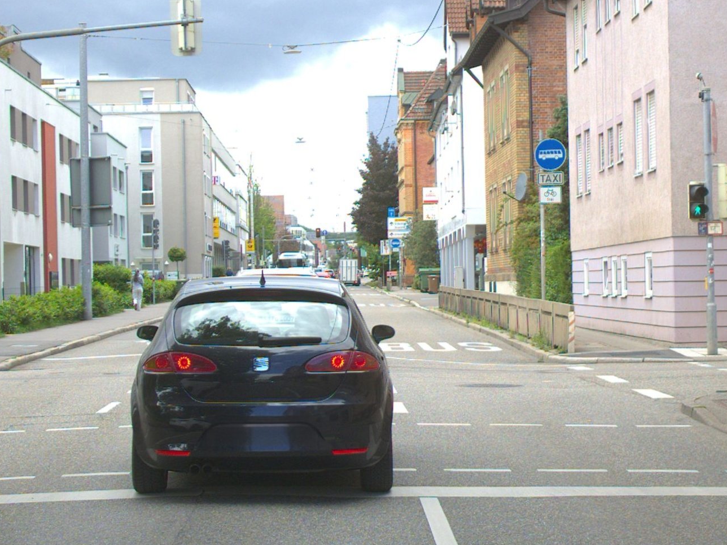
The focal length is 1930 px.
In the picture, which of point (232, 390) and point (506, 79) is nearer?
point (232, 390)

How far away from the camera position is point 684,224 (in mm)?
32170

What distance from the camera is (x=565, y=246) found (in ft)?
167

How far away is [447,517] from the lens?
38.8 ft

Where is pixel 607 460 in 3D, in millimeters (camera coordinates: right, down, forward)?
(1948, 1485, 15420)

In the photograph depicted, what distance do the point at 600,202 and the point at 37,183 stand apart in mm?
40268

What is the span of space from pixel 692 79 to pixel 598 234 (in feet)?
38.8

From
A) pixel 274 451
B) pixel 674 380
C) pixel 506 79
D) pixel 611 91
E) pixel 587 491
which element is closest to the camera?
pixel 274 451

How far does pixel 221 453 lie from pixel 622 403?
10173 mm

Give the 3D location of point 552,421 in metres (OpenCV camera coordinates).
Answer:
(1.88, 1.47, 19.19)

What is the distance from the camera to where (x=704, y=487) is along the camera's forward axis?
13.5m

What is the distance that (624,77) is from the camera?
38441mm

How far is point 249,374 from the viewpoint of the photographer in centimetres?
1194

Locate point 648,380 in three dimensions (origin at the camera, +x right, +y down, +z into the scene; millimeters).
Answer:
(3710, 1396, 25187)

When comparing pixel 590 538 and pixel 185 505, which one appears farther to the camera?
pixel 185 505

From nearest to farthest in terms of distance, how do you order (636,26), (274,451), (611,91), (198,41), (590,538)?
(590,538), (274,451), (198,41), (636,26), (611,91)

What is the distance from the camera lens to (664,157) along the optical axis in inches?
1339

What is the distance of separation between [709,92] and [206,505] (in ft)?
68.7

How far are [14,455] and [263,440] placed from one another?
5.17 meters

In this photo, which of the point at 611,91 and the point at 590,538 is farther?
the point at 611,91

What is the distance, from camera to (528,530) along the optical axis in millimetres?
11281

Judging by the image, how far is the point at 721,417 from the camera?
1888 cm

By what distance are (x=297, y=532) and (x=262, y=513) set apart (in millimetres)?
546
